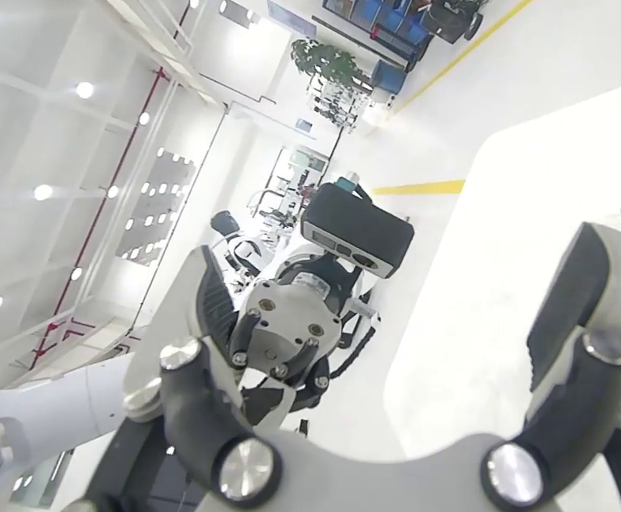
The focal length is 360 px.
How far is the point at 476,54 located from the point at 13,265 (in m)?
6.470

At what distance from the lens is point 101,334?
281.93 inches

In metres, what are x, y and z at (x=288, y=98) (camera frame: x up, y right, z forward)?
(3.054, -0.370, 6.695)

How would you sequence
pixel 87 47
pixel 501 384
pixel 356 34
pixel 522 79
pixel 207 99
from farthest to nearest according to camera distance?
pixel 207 99 > pixel 87 47 > pixel 356 34 > pixel 522 79 > pixel 501 384

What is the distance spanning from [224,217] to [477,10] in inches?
123.05

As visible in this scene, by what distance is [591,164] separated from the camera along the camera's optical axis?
0.368 meters

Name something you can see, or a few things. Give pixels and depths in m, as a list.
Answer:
- table (559, 165): 0.425 m

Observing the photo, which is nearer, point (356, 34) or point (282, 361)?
point (282, 361)

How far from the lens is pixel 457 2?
2967mm

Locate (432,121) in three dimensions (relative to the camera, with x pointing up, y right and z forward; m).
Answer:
(1.338, 1.214, 3.201)

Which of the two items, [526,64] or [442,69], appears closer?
[526,64]

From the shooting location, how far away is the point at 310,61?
515.9 centimetres

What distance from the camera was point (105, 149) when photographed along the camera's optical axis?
22.343 ft

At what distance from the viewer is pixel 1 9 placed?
4504mm

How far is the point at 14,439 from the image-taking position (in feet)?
1.673

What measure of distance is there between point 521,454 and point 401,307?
8.316ft

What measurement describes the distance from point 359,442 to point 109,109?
252.34 inches

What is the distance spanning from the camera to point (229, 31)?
650.9 centimetres
